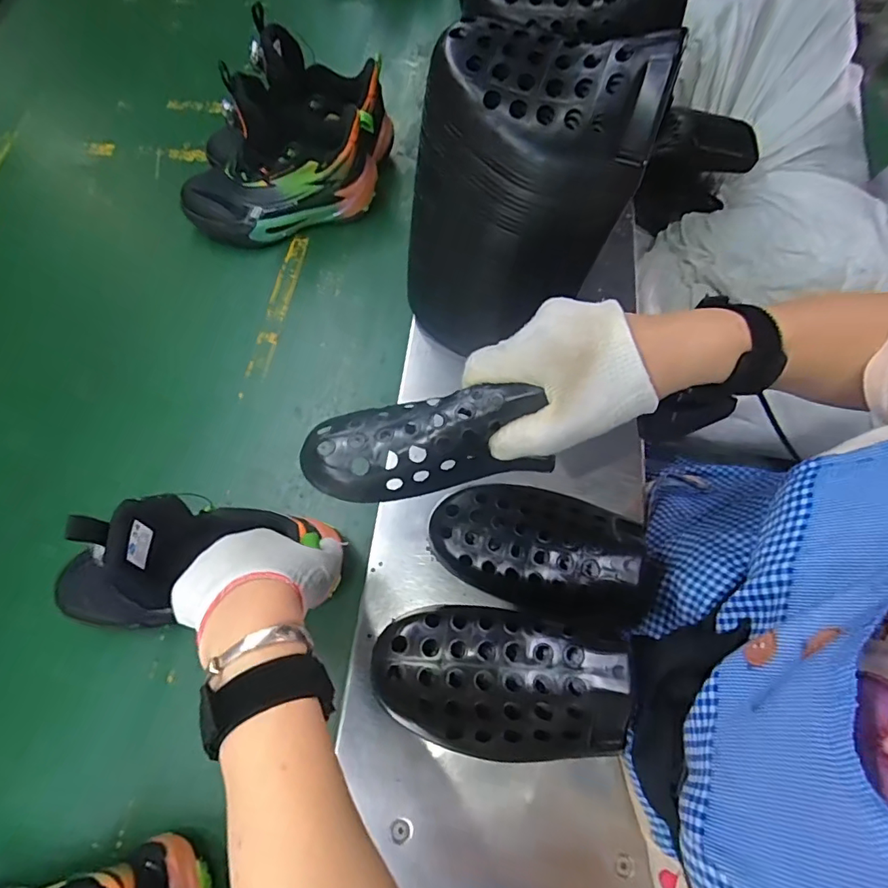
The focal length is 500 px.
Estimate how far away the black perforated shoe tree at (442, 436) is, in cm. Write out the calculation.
Edge pixels: (301, 448), (546, 404)
Actual size ≈ 14.5 cm
Size in the image = sqrt((546 - 301)^2 + (448 - 404)^2) = 249 px
Distance = focal length * actual size / size in the image = 500 * 14.5 / 249 = 29.1 cm
